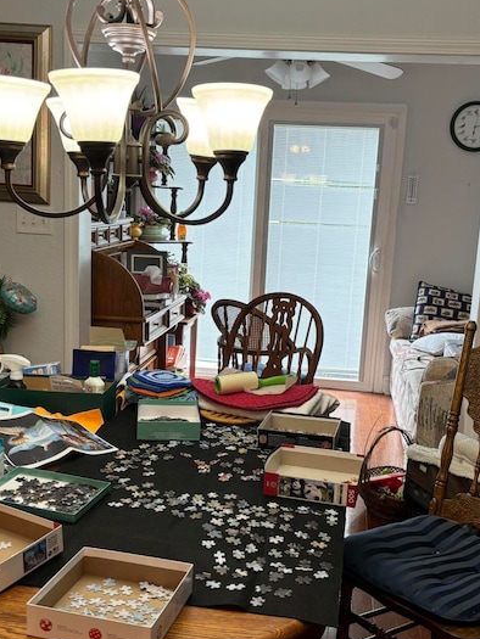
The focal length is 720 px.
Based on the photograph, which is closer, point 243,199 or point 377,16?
point 377,16

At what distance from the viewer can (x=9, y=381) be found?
2.07 m

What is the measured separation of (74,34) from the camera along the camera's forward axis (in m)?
3.23

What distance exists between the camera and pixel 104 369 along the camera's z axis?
2.21 m

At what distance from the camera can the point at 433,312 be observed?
17.4ft

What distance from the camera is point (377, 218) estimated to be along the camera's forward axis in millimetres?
5666

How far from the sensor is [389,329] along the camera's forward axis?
550 centimetres

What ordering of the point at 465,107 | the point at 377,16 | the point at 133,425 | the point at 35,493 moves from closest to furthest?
the point at 35,493, the point at 133,425, the point at 377,16, the point at 465,107

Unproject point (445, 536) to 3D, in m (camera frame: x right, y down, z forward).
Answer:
(0.57, 0.61, 2.01)

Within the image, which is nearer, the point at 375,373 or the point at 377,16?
the point at 377,16

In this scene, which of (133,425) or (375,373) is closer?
(133,425)

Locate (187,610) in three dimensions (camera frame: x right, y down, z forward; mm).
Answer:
(-89, 488, 1202)

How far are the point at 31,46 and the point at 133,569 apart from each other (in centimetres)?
275

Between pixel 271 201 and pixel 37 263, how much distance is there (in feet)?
8.97

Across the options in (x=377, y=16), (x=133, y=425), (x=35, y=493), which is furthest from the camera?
(x=377, y=16)

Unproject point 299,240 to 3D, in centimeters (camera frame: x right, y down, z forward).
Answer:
(48, -63, 583)

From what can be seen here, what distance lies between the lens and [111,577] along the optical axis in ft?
4.16

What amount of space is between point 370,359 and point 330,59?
3.01m

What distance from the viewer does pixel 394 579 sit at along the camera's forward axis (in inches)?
70.1

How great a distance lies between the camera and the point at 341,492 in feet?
5.30

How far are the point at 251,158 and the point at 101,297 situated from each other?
95.7 inches

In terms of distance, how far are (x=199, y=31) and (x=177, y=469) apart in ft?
7.11

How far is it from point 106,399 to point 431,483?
153cm
